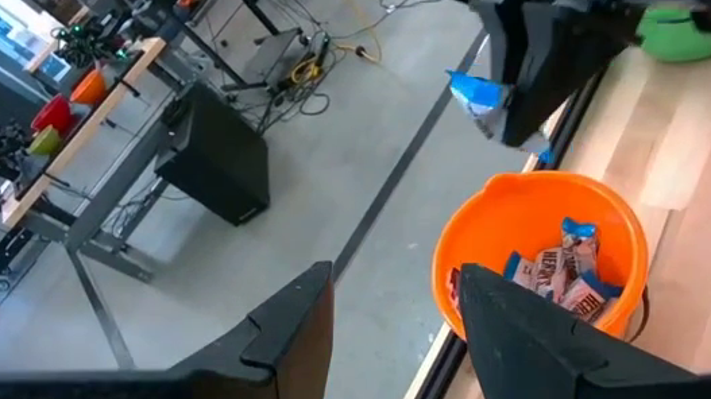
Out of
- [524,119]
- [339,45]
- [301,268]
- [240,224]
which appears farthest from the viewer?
[339,45]

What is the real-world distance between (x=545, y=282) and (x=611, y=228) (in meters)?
0.093

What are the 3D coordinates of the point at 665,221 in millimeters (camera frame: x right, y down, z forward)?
(311, 22, 432)

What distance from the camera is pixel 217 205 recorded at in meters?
2.308

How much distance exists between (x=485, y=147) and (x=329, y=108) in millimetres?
1138

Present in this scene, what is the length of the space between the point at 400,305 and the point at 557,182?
127.0 cm

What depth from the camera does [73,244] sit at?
2.506 m

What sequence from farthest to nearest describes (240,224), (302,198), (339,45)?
1. (339,45)
2. (240,224)
3. (302,198)

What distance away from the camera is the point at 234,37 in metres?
3.864

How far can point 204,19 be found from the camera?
13.547 feet

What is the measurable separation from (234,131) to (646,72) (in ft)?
7.270

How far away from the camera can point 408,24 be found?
2604mm

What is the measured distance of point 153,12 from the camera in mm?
2648

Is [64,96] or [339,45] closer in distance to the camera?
[64,96]

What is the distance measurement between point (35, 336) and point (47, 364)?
490mm

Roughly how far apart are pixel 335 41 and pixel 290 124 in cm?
71.6

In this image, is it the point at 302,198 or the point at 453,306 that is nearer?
the point at 453,306

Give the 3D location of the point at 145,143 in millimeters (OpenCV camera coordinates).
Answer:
(-1156, -307, 2403)

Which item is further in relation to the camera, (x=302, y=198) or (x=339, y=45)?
(x=339, y=45)

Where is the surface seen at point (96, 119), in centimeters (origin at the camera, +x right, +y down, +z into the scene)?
(-125.9, -39.0, 212.4)

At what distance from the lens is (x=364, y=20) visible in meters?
2.931

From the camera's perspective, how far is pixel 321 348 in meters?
0.085

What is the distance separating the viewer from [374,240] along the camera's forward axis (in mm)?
1836
